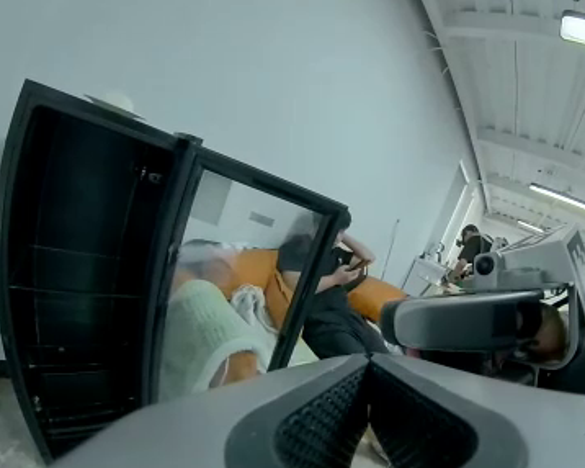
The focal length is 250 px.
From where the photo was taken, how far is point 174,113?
91.8 cm

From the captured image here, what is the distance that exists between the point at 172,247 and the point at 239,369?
0.395 metres

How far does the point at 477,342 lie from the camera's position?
0.095 meters

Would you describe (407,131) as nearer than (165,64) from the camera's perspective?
No

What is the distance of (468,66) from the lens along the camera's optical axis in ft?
5.840

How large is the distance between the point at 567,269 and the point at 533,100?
3035 millimetres

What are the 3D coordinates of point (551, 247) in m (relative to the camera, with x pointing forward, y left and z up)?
(0.104, -0.166, -0.010)

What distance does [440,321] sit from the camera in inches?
4.00

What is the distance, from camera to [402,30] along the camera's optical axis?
4.592ft

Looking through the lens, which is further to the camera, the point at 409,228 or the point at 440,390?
the point at 409,228

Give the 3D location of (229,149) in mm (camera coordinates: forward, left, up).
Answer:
(1114, 293, 374)

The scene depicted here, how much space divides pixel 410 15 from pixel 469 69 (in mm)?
1011

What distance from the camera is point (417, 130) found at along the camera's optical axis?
1.957 metres

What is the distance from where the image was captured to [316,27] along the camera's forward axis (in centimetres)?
107.7

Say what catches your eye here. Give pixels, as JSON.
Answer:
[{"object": "fridge", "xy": [84, 287]}]

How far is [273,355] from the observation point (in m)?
0.630

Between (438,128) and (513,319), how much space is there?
2791 millimetres

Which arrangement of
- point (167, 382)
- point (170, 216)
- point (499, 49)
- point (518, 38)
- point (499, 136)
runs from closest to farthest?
point (170, 216)
point (167, 382)
point (518, 38)
point (499, 49)
point (499, 136)
